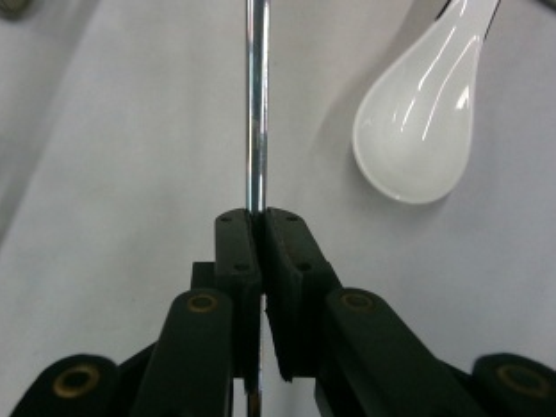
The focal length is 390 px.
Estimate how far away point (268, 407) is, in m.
0.15
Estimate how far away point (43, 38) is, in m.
0.16
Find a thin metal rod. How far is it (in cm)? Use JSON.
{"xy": [259, 89], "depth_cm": 8.7}
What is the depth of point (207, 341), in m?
0.06
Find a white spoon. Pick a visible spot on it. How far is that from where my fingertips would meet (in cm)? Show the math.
Where the fingertips would meet: at (257, 239), depth ≈ 11.4 cm
White spoon: at (414, 118), depth ≈ 13.9 cm
Forward = object depth − fingertip depth = 13.9 − 11.4 = 2.5 cm
Right of the fingertips ≈ 5.9 cm
Down from the fingertips ≈ -4.2 cm
Straight-line distance = √(forward² + right² + down²) = √(2.5² + 5.9² + (-4.2)²) = 7.7 cm
